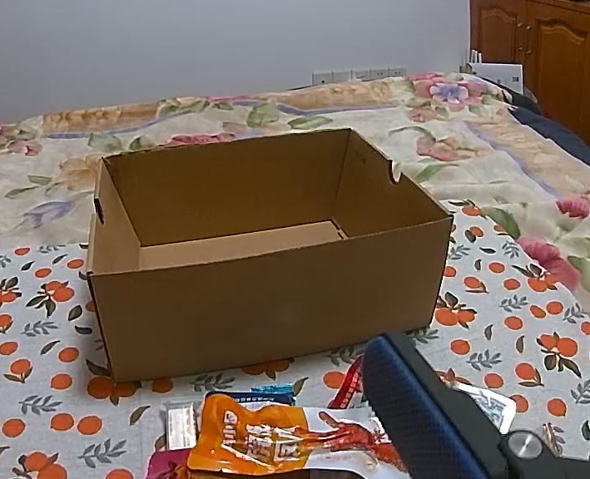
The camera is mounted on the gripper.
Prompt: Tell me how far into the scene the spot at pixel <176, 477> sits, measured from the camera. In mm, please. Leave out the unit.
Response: 326

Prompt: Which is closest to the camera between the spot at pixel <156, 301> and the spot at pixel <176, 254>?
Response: spot at pixel <156, 301>

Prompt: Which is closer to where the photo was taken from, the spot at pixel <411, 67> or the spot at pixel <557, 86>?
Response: spot at pixel <557, 86>

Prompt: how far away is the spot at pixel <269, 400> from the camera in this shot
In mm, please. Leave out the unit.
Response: 395

